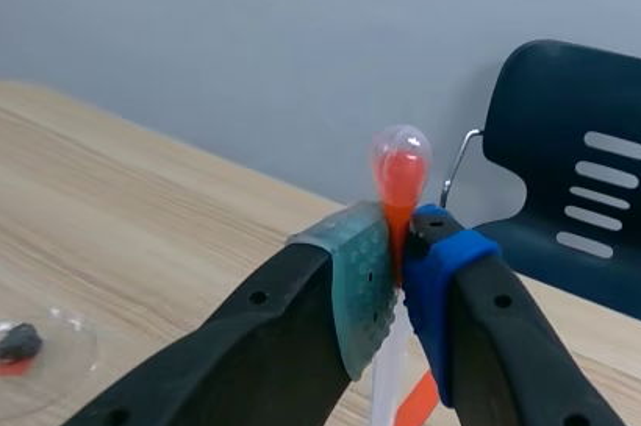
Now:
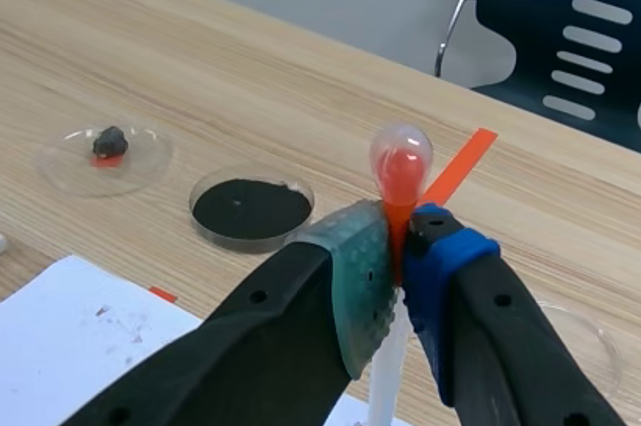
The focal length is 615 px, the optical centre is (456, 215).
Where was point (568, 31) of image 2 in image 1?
[580, 167]
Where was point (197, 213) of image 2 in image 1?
out of view
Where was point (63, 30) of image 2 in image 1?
[11, 190]
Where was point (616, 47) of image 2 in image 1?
[633, 183]
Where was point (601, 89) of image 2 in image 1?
[618, 225]
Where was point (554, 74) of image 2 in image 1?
[567, 209]
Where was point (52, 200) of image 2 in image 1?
out of view
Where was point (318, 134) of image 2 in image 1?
hidden
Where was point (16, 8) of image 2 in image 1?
out of view
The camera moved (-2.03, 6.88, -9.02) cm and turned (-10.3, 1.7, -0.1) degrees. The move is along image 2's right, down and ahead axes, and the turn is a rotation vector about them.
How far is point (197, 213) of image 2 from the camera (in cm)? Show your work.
Same point in image 1: out of view, so can't triangulate
Depth by eye ≈ 44.7 cm
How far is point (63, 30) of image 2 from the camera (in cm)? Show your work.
Same point in image 1: (11, 190)
Lens distortion: too large to triangulate
Depth by eye ≈ 61.2 cm
